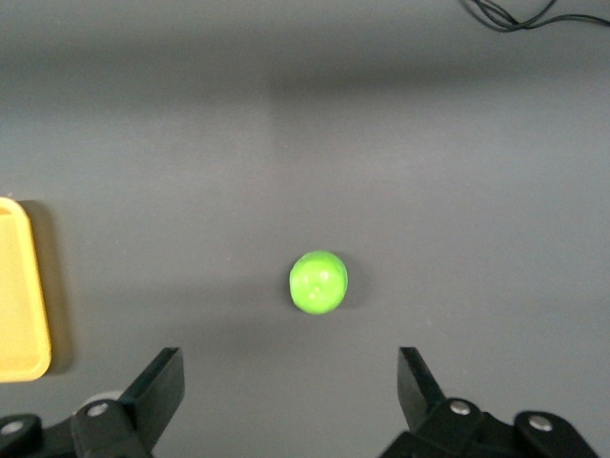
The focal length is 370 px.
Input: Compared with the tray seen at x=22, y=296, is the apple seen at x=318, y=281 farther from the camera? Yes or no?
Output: no
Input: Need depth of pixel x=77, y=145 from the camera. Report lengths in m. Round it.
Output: 0.51
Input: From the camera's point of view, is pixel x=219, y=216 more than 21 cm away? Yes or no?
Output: yes
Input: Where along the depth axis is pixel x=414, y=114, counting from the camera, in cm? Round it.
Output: 48
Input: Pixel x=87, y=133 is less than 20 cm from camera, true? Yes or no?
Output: no
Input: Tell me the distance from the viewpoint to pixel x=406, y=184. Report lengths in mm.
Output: 490
